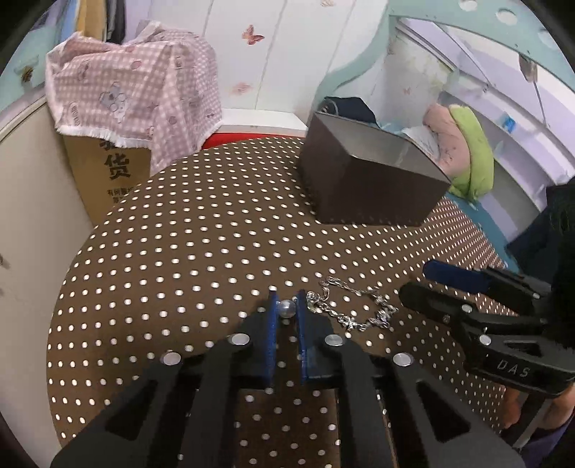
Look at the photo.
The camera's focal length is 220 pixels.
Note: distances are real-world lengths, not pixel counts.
- distance from pixel (x=141, y=314) to pixel (x=314, y=354): 10.3 centimeters
- distance from pixel (x=239, y=136) to pixel (x=303, y=121): 60.7 centimeters
- distance from pixel (x=125, y=346) to pixel (x=354, y=94): 173.3 centimeters
- pixel (x=303, y=121) depth: 141.1 centimeters
- distance camera to pixel (x=141, y=314): 10.6 centimeters
- pixel (x=314, y=354) z distance from camera: 7.4 centimeters
